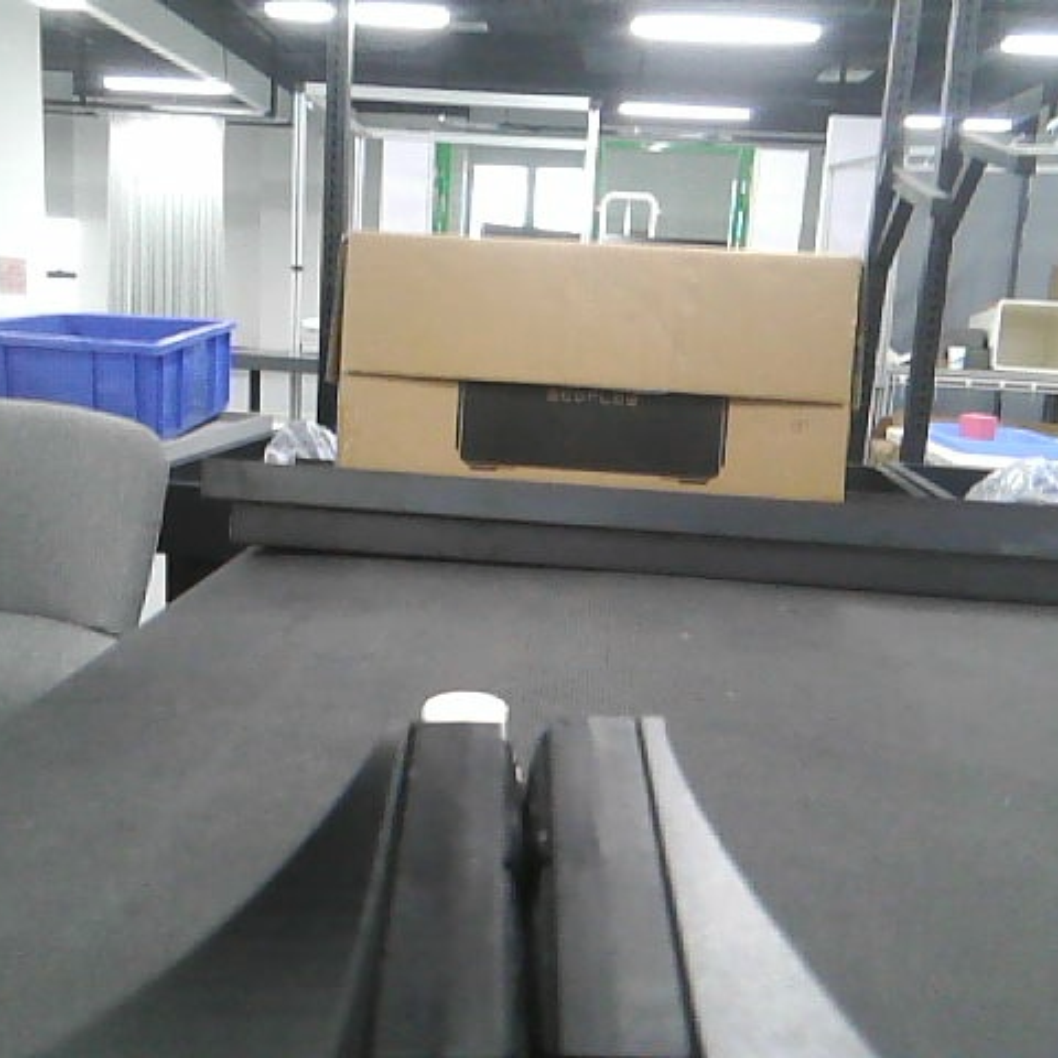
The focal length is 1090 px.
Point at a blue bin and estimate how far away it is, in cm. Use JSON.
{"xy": [148, 369], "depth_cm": 134.6}
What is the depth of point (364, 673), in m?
0.694
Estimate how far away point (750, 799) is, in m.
0.551
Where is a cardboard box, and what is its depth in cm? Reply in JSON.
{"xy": [536, 362], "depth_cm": 92.2}
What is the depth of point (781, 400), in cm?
92.2
